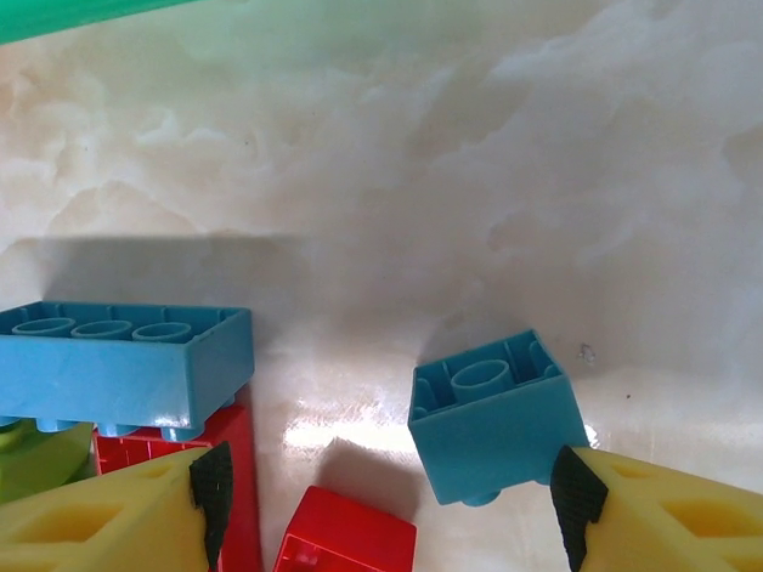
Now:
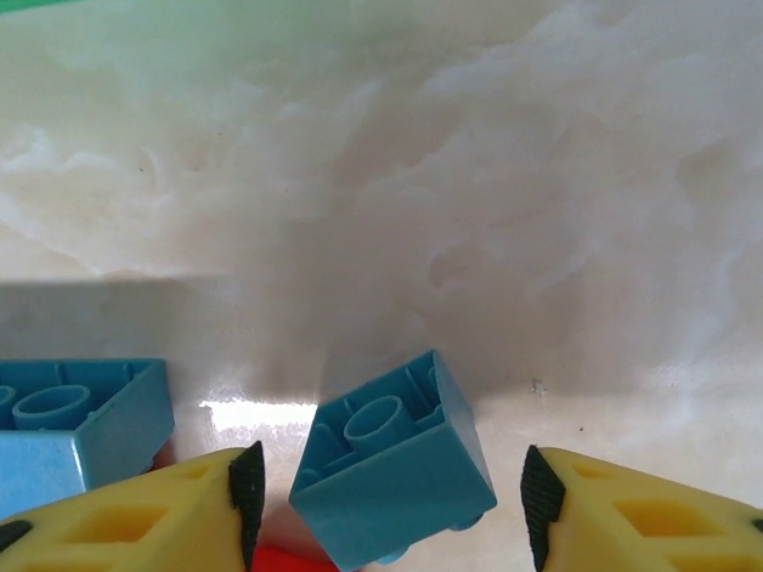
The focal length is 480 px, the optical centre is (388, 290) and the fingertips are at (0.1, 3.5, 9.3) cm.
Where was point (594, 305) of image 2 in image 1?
[642, 275]
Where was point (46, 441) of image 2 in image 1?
[162, 350]
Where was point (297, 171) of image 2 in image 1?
[376, 146]
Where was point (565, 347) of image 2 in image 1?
[613, 315]
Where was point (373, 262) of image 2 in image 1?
[438, 228]
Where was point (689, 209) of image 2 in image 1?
[736, 184]
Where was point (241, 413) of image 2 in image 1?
[314, 361]
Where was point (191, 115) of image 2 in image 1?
[290, 98]
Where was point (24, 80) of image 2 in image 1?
[162, 69]
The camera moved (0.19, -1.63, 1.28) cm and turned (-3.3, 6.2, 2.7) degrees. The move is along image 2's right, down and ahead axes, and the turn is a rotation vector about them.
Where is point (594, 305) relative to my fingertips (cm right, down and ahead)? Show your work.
In image 1: (642, 275)
Lens distortion: small
With the camera's turn undone = (642, 275) rotated by (3.3, -6.2, -2.7) degrees = (578, 238)
Disparity in y = 238 − 305 = -67 px
Pixels from centre = 238 − 290 = -52 px
Depth = (focal length × move down − pixels from centre × move ahead) / disparity = (480 × (-1.63) − (-52) × 1.28) / (-67) = (-782.4 − (-66.56)) / (-67) = -715.84 / (-67) = 10.7 cm
Right of the camera = (x − centre x) × depth / focal length = (594 − 388) × 10.7 / 480 = 4.6 cm
Down from the camera = (y − centre y) × depth / focal length = (305 − 290) × 10.7 / 480 = 0.3 cm
From the fingertips = (right, down, depth) − fingertips = (4.6, 0.3, 10.7) − (0.1, 3.5, 9.3) = (4.5, -3.2, 1.4) cm
Would the fingertips close on that exact spot? no
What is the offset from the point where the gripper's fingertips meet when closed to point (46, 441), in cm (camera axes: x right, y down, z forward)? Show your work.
In image 1: (162, 350)
Lens distortion: small
With the camera's turn undone = (162, 350) rotated by (3.3, -6.2, -2.7) degrees = (99, 337)
Disparity in y = 337 − 441 = -104 px
Pixels from centre = 337 − 290 = 47 px
Depth = (focal length × move down − pixels from centre × move ahead) / disparity = (480 × (-1.63) − 47 × 1.28) / (-104) = (-782.4 − 60.16) / (-104) = -842.56 / (-104) = 8.1 cm
Right of the camera = (x − centre x) × depth / focal length = (46 − 388) × 8.1 / 480 = -5.8 cm
Down from the camera = (y − centre y) × depth / focal length = (441 − 290) × 8.1 / 480 = 2.5 cm
From the fingertips = (right, down, depth) − fingertips = (-5.8, 2.5, 8.1) − (0.1, 3.5, 9.3) = (-5.9, -1.0, -1.2) cm
Would the fingertips close on that exact spot? no
